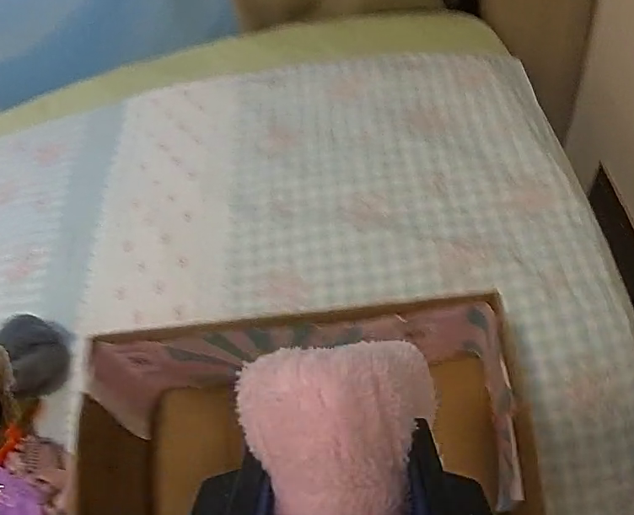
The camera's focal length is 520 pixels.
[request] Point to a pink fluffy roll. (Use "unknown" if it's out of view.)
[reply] (336,454)
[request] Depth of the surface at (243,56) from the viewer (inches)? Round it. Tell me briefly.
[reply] Its depth is about 27 inches.
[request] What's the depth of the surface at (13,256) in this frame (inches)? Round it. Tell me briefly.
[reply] The depth is 22 inches.
